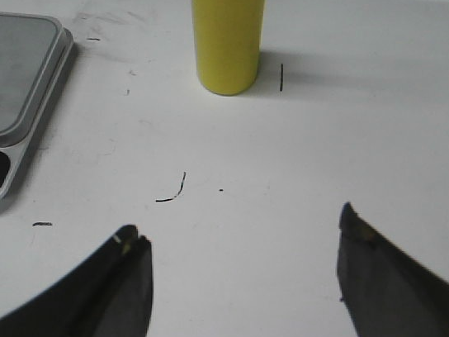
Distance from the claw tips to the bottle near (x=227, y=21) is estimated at 239 millimeters.
